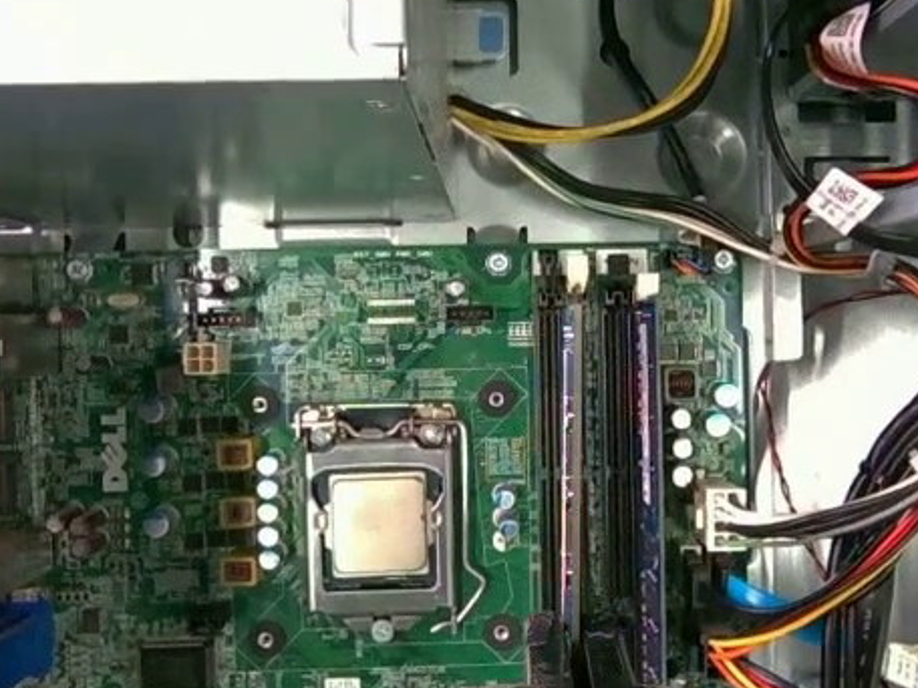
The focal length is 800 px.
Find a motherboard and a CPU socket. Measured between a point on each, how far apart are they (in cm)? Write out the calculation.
Motherboard: at (296, 485), depth ≈ 25.2 cm
CPU socket: at (387, 469), depth ≈ 25.0 cm
Difference in the image plane ≈ 3.0 cm
Depth difference = 25.2 - 25.0 = 0.2 cm
Distance = √(difference in the image plane² + depth difference²) = √(3.0² + 0.2²) = 3.0 cm
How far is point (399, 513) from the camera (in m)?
0.248
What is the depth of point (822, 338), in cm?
27.5
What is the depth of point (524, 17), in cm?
26.7
